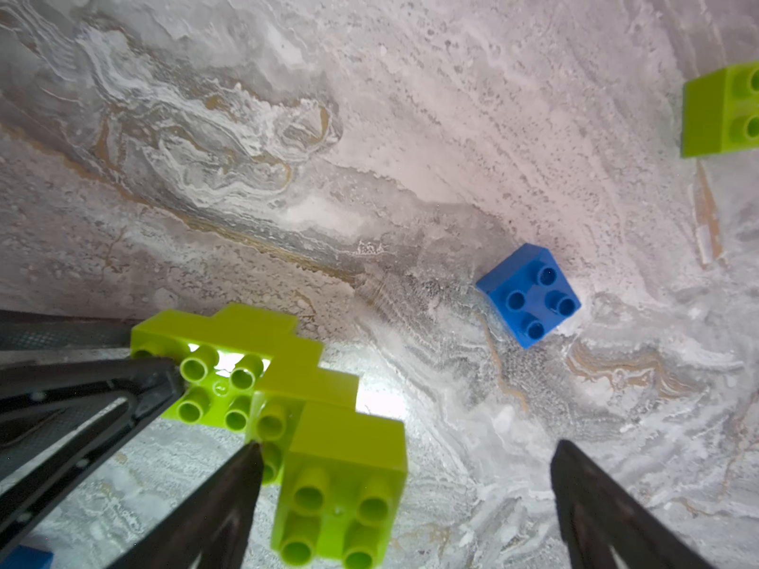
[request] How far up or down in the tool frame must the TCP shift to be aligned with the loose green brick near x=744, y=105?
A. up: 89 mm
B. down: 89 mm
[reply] A
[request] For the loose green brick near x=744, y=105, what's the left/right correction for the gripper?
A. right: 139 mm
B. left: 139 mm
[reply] A
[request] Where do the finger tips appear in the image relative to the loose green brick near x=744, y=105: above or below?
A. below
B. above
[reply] A
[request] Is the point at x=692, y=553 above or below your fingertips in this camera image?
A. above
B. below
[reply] B
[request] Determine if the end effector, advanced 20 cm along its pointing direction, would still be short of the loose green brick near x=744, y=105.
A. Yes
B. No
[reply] B
